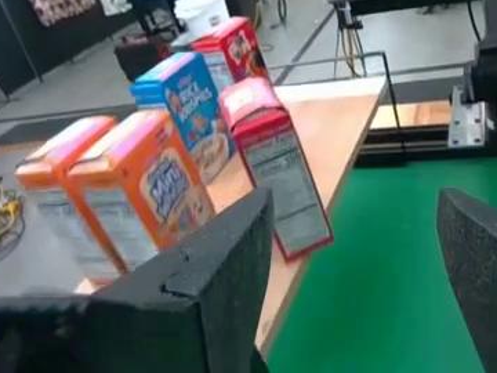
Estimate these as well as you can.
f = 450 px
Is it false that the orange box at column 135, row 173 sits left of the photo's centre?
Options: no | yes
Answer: no
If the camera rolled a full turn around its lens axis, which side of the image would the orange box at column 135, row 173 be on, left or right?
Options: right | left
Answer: left
